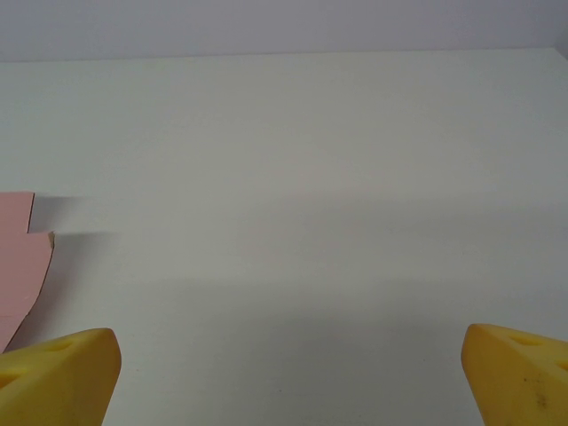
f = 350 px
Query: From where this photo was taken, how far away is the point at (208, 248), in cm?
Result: Depth: 21.7 cm.
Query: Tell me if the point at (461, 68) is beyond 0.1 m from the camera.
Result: Yes
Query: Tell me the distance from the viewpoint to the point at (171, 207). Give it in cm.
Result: Its depth is about 24.4 cm.
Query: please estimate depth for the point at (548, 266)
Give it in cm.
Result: The camera is 19.4 cm from the point at (548, 266).
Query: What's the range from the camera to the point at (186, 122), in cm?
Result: Its depth is about 31.9 cm.
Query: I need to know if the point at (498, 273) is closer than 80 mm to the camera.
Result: No
